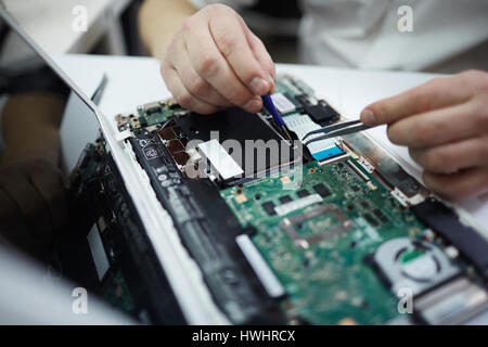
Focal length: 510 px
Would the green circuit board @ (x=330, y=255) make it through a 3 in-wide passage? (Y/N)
N
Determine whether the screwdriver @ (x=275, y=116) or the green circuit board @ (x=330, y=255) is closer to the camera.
The green circuit board
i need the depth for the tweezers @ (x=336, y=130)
13.2 in
